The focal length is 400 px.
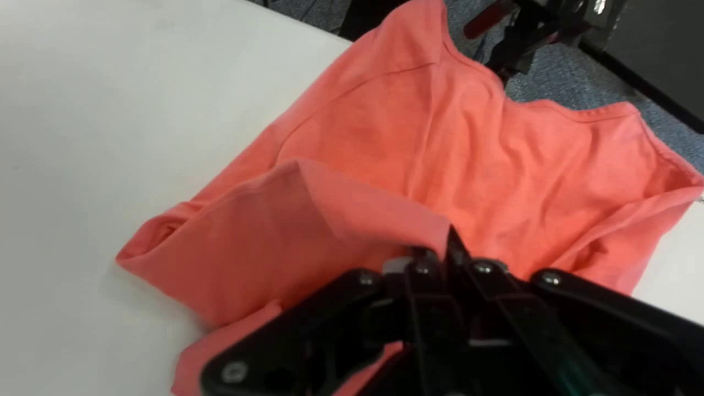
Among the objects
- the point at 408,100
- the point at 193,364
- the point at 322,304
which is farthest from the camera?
the point at 408,100

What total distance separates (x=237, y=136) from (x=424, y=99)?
132mm

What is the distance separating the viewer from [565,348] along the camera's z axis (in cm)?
8.5

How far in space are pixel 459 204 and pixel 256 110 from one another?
6.19 inches

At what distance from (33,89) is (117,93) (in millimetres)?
50

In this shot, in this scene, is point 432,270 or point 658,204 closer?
point 432,270

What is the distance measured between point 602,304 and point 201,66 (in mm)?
271

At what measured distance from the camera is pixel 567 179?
304 mm

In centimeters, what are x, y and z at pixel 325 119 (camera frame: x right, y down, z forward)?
(-1.8, -5.3, 26.6)

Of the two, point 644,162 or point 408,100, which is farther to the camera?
point 644,162

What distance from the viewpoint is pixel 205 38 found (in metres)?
0.280

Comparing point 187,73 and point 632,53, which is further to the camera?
point 632,53

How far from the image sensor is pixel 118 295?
0.269 metres

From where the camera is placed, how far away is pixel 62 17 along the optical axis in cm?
26.4

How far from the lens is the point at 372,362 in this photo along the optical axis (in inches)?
4.86

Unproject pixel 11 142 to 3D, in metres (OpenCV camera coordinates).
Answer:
(-0.219, -0.037, 0.258)

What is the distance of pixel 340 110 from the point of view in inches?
10.51

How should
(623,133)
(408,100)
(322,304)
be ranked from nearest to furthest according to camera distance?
(322,304), (408,100), (623,133)

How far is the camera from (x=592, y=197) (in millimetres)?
306

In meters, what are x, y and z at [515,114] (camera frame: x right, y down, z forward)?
(0.119, -0.063, 0.298)

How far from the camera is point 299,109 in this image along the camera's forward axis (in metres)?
0.270

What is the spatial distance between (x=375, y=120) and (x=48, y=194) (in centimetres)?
21.8

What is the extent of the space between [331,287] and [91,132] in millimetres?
235
